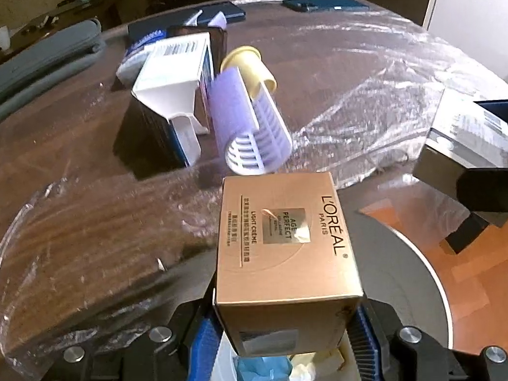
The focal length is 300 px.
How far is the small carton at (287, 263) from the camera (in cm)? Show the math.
Physical size ≈ 4.3 cm
Edge pixels: (217, 268), (354, 259)
Size in pixels = sqrt((354 - 217)^2 + (268 - 259)^2) = 137 px
Distance = focal length * physical size / size in pixels = 300 * 4.3 / 137 = 9.4 cm
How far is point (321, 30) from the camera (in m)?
0.333
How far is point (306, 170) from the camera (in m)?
0.171
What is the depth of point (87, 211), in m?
0.157
